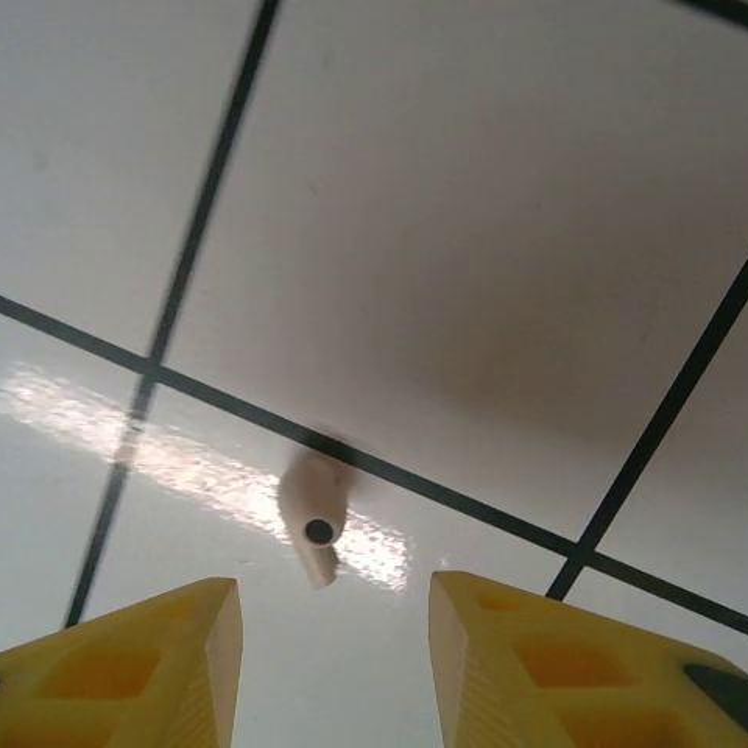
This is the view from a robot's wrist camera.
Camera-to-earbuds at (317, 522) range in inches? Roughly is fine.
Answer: 5 in
